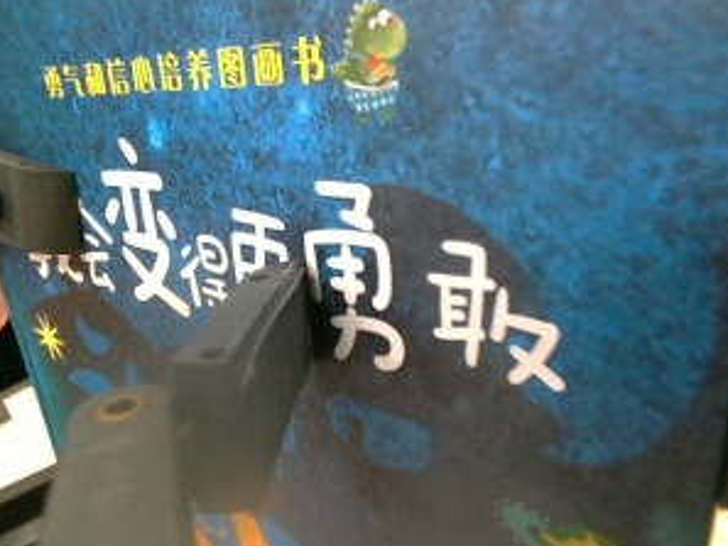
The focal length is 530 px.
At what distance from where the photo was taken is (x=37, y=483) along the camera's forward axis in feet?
1.412

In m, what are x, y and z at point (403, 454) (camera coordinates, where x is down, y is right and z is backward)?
(0.034, 0.008, -0.099)

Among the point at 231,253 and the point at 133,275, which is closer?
the point at 231,253

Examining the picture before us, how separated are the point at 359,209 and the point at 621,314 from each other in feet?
0.144

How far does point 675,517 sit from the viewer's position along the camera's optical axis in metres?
0.071

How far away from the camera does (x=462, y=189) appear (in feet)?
0.254

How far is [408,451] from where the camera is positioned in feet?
0.319

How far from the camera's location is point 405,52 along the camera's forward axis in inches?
3.03

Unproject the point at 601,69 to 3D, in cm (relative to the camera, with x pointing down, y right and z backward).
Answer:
(-2.5, 2.9, -6.2)

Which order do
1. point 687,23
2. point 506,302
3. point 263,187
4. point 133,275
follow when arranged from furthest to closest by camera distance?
1. point 133,275
2. point 263,187
3. point 506,302
4. point 687,23

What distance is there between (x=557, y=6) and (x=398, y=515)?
95 millimetres

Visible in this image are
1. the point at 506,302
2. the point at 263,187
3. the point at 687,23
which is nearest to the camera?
the point at 687,23

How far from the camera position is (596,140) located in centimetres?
6.5

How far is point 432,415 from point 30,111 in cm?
15.8

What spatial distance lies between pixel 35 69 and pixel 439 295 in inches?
5.65

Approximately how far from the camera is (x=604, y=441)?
0.075 m

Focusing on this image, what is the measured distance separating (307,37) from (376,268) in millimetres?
39

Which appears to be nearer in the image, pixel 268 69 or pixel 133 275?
pixel 268 69

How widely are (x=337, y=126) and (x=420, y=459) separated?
6.0cm

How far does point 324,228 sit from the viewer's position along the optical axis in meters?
0.095

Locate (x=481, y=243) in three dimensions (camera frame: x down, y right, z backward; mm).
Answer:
(-4, 18, -78)

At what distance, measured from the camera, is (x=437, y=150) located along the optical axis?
7.8 centimetres

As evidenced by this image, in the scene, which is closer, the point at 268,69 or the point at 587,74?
the point at 587,74
